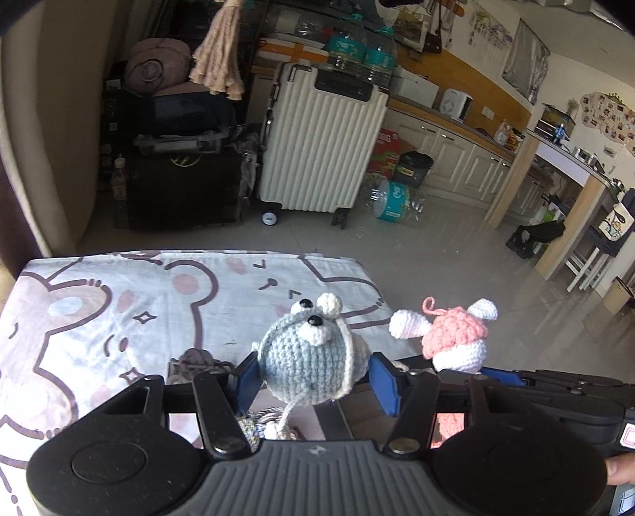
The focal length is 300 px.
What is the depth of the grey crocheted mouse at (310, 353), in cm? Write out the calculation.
Actual size ~ 4.8 cm
Edges: (262, 378), (352, 333)
Apparent size = sqrt((352 - 262)**2 + (378 - 333)**2) = 101 px
Depth = focal length * actual size / apparent size = 300 * 4.8 / 101 = 14.3 cm
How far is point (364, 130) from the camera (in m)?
0.837
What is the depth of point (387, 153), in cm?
122.2
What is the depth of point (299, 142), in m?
0.820
